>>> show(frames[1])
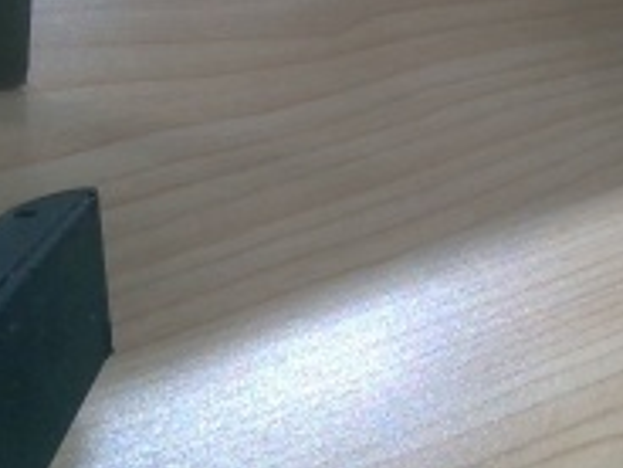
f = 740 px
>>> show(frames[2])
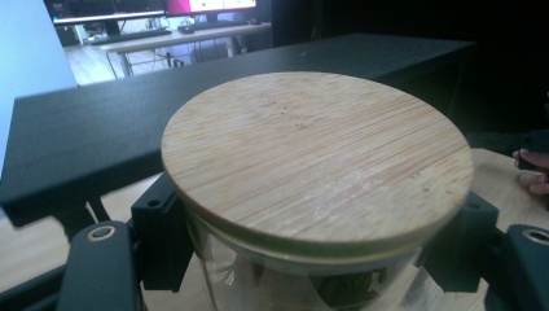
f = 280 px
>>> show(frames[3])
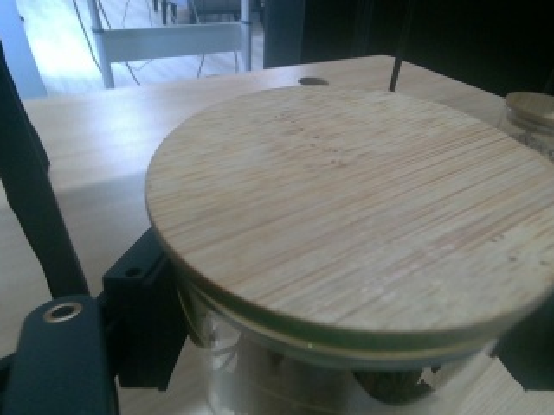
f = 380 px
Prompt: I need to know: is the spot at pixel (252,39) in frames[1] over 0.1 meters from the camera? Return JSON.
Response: {"value": true}

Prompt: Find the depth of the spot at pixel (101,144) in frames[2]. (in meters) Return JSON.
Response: {"value_m": 0.166}

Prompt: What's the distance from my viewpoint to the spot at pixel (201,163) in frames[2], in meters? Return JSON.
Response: {"value_m": 0.065}

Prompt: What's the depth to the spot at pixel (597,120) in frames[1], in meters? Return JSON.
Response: {"value_m": 0.207}

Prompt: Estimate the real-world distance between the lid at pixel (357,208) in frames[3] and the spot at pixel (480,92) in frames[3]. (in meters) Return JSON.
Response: {"value_m": 0.656}

